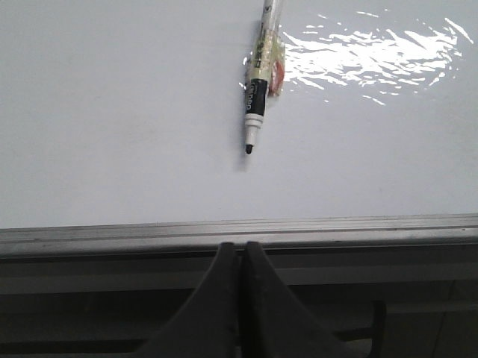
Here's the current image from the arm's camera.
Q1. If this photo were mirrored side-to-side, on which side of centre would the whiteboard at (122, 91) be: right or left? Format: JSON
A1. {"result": "right"}

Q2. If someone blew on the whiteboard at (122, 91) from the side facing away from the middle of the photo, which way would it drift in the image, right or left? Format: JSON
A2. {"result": "right"}

